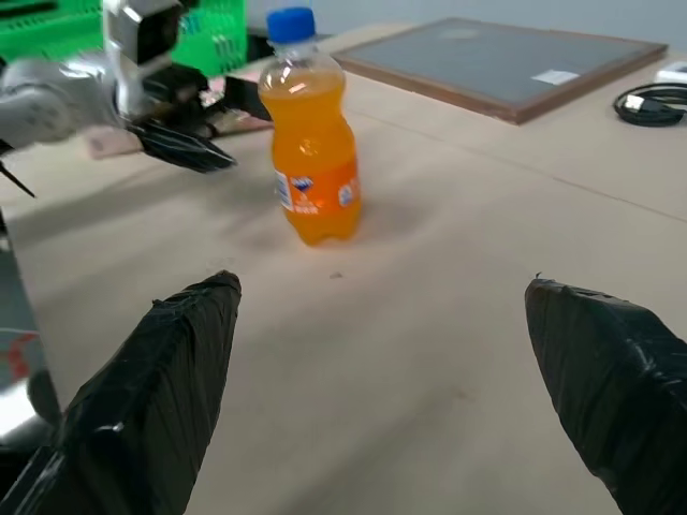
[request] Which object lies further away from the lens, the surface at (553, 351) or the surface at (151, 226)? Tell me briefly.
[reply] Looks like the surface at (151, 226).
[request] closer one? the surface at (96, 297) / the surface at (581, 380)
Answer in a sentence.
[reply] That would be the surface at (581, 380).
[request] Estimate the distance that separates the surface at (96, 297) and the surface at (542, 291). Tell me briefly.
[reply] About 30.8 cm, straight-line.
